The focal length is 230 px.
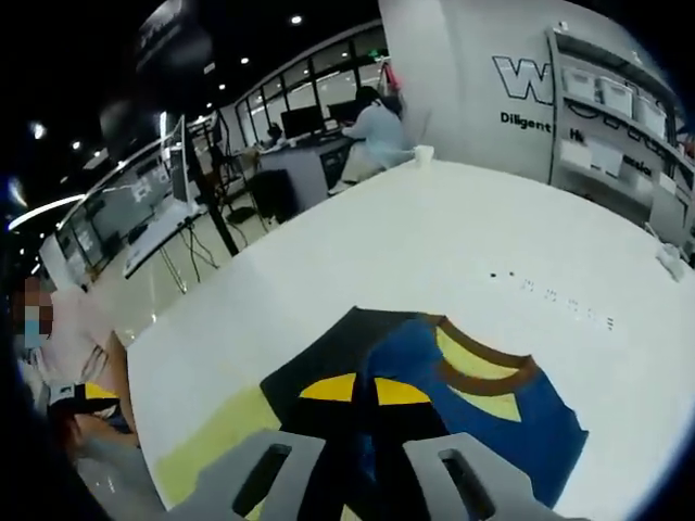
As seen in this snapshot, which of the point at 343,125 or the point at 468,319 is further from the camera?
the point at 343,125

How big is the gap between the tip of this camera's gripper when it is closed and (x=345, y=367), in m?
0.120

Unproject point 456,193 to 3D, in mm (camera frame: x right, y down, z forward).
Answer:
(253, -206, 547)

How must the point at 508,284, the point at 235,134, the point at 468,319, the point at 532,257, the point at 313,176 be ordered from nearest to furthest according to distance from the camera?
the point at 468,319 < the point at 508,284 < the point at 532,257 < the point at 313,176 < the point at 235,134

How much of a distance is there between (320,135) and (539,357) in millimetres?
2543

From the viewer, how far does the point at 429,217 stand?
1.521 feet

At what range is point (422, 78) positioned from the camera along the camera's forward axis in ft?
5.255

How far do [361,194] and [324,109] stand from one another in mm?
3891

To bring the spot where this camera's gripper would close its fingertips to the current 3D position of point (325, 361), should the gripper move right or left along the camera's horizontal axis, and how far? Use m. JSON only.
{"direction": "left", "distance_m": 0.051}

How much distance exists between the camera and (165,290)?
6.087 ft

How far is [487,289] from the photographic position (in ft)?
0.954

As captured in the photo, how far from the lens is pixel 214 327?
315 mm

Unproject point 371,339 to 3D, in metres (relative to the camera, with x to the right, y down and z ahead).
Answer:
(0.013, 0.079, 0.259)

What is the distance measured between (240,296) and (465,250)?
0.399 m

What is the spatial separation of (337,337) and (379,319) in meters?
0.056

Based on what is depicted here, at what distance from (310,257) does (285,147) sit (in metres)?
2.217

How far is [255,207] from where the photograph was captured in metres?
2.758

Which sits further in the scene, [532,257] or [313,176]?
[313,176]

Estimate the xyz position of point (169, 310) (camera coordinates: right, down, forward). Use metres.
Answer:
(-0.414, 0.086, 0.365)

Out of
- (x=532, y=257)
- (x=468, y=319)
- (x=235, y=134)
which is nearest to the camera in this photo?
(x=468, y=319)

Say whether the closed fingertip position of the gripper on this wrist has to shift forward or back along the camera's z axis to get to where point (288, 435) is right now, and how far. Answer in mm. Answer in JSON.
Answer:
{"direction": "back", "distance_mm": 72}

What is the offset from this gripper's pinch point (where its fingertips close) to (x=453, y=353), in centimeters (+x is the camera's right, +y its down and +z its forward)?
(9.0, 3.5, 10.0)

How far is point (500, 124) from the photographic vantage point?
1602 millimetres

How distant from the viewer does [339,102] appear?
10.036 feet

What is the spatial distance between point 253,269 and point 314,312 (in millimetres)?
192

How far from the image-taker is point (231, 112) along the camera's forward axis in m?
4.118

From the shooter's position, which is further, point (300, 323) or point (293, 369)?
point (300, 323)
